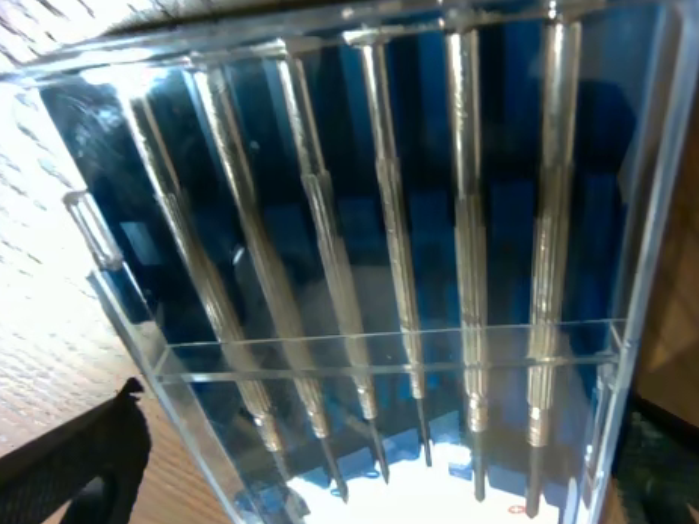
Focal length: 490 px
the depth at the case at <391, 215>? Answer: 0.068 m
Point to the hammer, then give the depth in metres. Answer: not in frame
